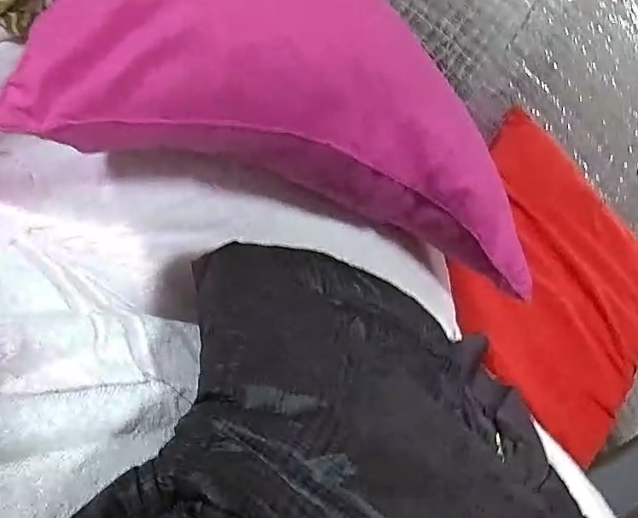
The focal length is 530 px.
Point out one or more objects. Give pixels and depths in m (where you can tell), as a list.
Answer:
- magenta pillow (237,60): 0.219 m
- silver insulation mat (629,60)

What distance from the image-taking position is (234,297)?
256 mm

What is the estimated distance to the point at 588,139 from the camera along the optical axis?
73.1cm

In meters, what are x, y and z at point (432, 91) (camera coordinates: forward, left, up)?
(0.312, -0.075, 0.106)

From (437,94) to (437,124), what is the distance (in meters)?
0.03

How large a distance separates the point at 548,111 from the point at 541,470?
1.812 ft

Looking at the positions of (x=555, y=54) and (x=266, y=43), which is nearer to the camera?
(x=266, y=43)

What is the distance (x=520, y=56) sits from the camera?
71.1cm

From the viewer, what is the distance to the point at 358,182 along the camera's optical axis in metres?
0.30

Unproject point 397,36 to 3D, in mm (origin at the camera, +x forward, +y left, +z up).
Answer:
(314, -57, 144)

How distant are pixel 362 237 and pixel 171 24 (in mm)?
205

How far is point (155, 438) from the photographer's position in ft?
0.63

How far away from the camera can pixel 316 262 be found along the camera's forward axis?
317 millimetres

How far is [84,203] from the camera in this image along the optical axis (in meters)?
0.29

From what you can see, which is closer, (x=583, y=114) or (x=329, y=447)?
(x=329, y=447)

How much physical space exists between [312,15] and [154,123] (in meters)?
0.10

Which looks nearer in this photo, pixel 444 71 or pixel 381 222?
pixel 381 222

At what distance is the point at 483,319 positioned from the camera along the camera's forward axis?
60.2cm
